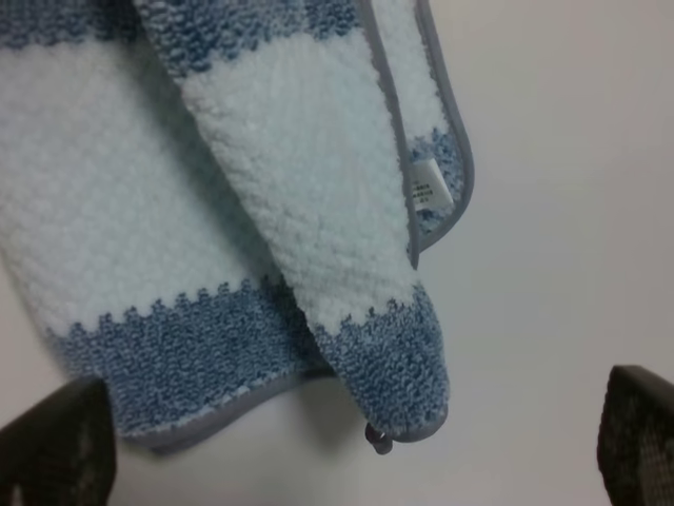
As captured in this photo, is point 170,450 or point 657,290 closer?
point 170,450

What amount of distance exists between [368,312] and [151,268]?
7.8 cm

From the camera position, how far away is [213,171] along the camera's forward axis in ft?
0.744

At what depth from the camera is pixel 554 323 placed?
12.98 inches

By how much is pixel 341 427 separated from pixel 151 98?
0.567ft

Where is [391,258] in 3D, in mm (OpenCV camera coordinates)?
(17, 1, 216)

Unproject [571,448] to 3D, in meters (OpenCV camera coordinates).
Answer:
(0.127, 0.106, 0.356)

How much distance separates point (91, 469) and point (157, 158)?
13.8 centimetres

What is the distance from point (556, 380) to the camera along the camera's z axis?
34.0cm

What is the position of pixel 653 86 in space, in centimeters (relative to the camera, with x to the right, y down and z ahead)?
(15.0, -8.0, 31.0)

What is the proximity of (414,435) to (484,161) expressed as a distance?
129mm

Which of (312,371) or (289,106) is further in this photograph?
(312,371)

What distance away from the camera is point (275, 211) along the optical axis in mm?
199

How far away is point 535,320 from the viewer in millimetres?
325

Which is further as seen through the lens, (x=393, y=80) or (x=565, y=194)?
(x=565, y=194)

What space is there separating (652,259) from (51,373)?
0.963ft

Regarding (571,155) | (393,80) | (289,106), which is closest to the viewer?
(289,106)

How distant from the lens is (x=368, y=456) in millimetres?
313

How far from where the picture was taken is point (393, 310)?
22.1 centimetres

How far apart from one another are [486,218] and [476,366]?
0.249ft

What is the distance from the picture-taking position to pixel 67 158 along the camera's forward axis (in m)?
0.211

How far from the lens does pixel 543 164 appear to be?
30.1 cm

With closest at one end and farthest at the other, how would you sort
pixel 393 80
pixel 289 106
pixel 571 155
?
pixel 289 106 < pixel 393 80 < pixel 571 155
